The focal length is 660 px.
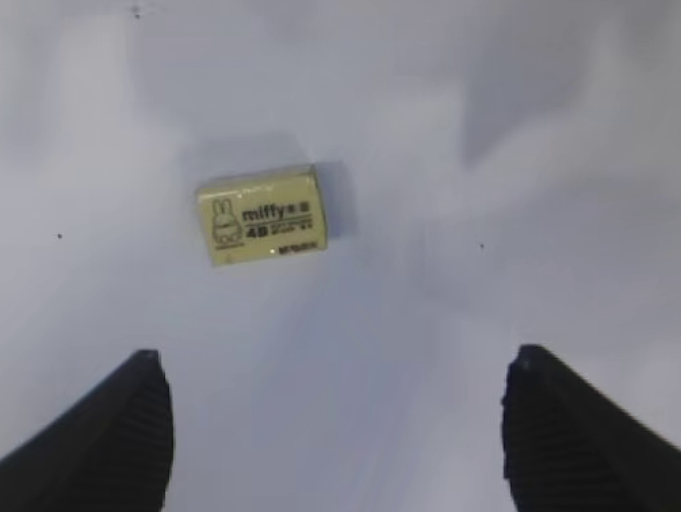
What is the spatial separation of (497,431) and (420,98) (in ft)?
0.357

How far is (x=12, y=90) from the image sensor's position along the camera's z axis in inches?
6.94

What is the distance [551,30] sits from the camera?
0.171 metres

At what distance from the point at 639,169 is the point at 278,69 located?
10.3 centimetres

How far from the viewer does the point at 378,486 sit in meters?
0.223

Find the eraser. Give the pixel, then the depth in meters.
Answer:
(263, 216), 0.176 meters

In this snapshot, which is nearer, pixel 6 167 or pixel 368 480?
pixel 6 167

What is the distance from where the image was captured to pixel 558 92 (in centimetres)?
17.7

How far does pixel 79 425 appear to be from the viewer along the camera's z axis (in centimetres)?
9.1

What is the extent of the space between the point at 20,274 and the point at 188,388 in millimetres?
60

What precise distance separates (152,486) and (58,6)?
0.410 feet

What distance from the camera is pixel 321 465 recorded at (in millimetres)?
219

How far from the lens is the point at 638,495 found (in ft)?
0.244

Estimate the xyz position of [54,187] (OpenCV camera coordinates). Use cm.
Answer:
(-8.0, -1.9, 18.6)

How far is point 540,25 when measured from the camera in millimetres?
171

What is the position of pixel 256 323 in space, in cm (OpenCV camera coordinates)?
(-2.5, 2.0, 20.1)

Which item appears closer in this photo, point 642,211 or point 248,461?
point 642,211

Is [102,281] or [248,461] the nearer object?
[102,281]
